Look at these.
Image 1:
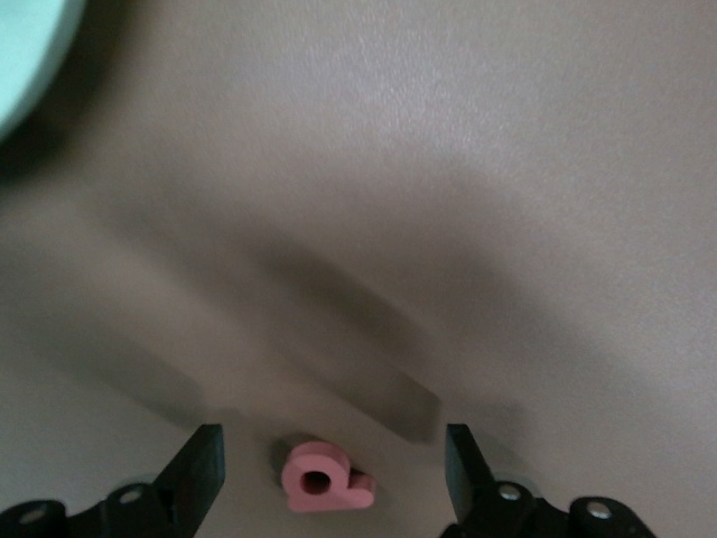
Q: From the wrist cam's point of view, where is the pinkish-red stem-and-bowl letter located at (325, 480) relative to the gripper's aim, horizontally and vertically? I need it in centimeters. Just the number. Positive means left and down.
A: (0.4, 1.7)
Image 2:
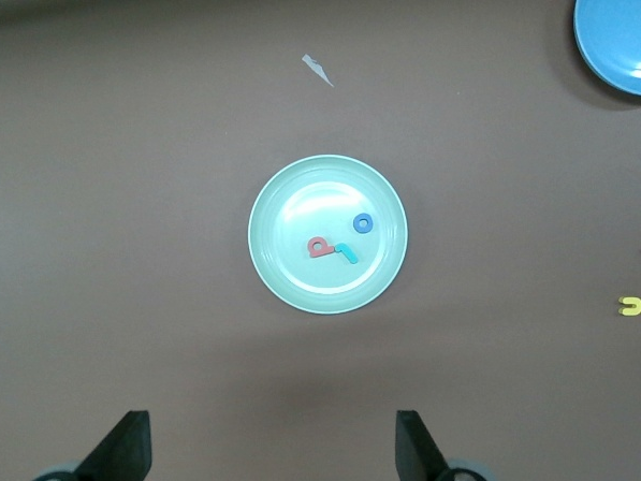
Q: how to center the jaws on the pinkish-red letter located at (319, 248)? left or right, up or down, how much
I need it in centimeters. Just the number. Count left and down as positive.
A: (-3.4, -4.7)
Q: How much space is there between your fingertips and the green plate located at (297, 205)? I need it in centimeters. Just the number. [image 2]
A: 39.6
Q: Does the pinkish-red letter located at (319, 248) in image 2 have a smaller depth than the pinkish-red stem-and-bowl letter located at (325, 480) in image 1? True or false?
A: False.
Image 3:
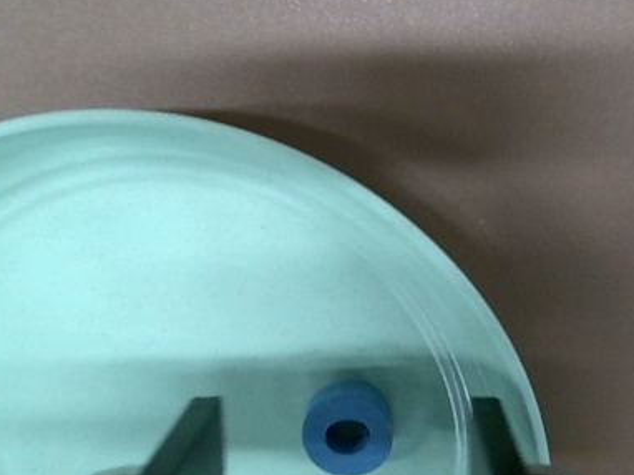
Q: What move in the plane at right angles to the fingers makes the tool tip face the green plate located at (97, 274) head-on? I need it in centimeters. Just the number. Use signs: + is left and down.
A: (6.5, -3.8)
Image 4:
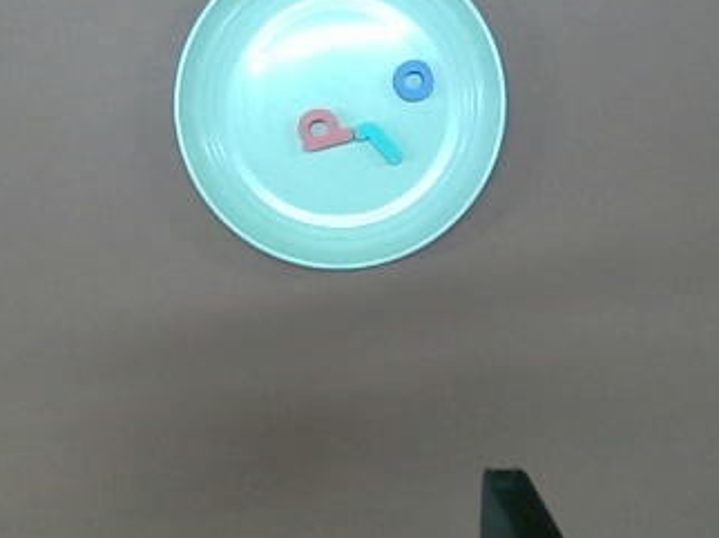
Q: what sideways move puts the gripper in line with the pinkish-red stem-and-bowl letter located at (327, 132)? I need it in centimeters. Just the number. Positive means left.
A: -3.6
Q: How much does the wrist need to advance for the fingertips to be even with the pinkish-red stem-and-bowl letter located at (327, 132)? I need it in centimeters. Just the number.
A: 38.0
